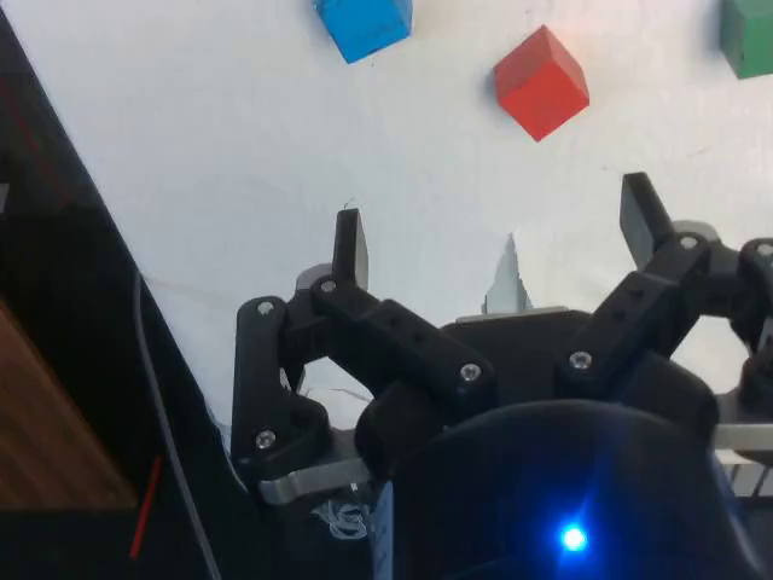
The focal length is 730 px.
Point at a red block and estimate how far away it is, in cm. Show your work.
Pixel: (540, 81)
Endpoints: (511, 51), (568, 118)
Size in the image = sqrt((568 - 511)^2 + (118 - 51)^2) = 88 px
Physical size ≈ 6.8 cm
Depth = focal length * physical size / size in the image = 730 * 6.8 / 88 = 56.4 cm
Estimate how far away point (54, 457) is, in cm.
109.0
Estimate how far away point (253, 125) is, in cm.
61.5
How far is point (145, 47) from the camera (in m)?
0.569
